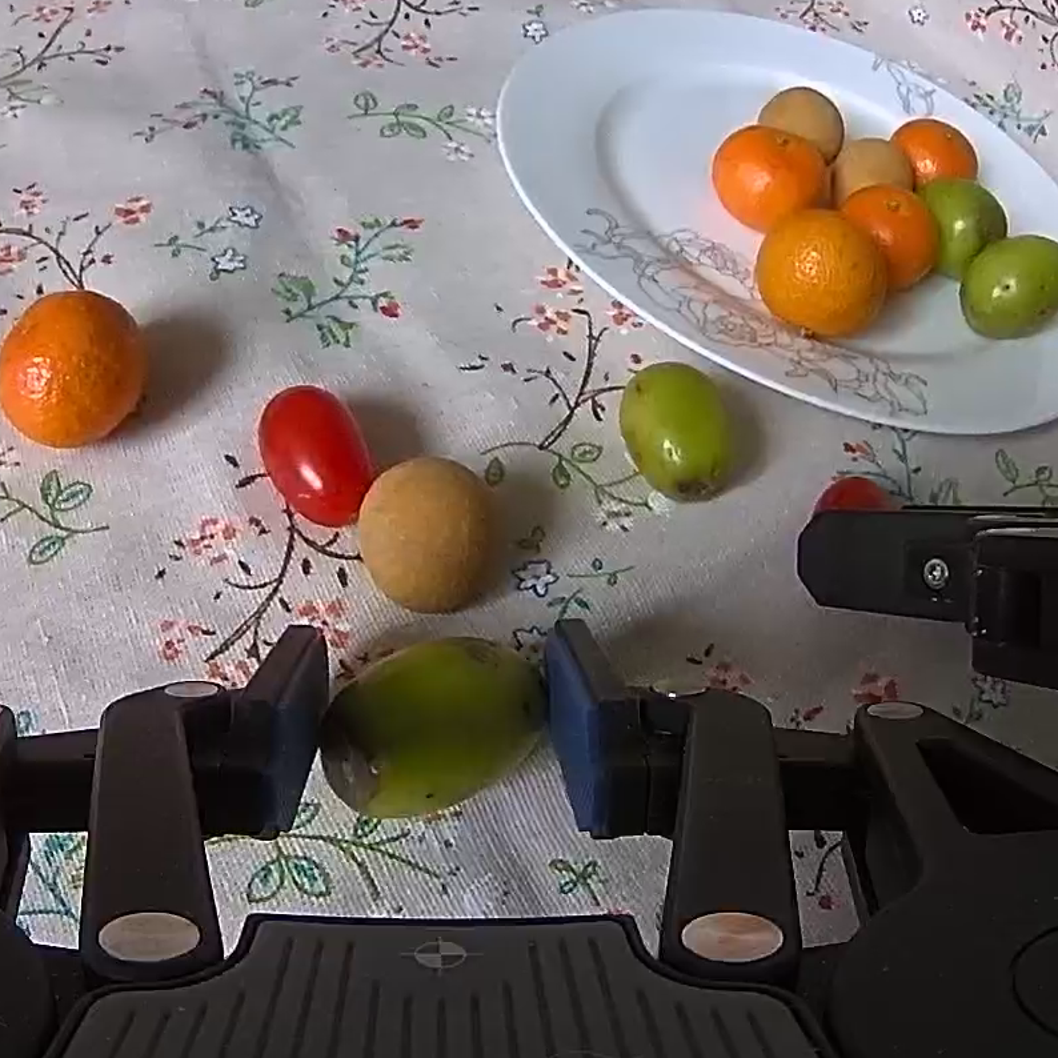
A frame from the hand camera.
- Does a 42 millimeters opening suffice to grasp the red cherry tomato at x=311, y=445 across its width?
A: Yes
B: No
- A
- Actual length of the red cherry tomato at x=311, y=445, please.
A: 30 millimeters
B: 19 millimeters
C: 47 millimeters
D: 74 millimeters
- A
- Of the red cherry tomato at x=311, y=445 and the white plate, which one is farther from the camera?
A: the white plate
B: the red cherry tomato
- A
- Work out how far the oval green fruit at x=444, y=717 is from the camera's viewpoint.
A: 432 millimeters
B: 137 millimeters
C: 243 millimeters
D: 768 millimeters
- B
